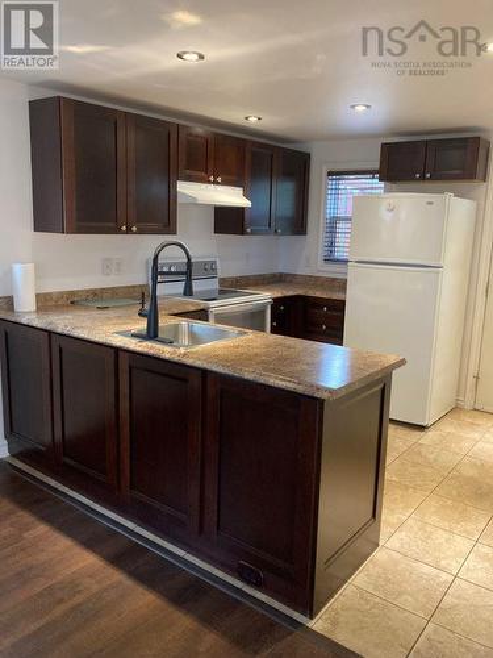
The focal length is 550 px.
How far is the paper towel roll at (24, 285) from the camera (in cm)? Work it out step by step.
Endpoints: (23, 263), (25, 313)
True span: about 29.1 cm
Span in pixels = sqrt((25 - 23)^2 + (313 - 263)^2) = 50 px
Depth = focal length * true span / span in pixels = 550 * 29.1 / 50 = 320.1 cm
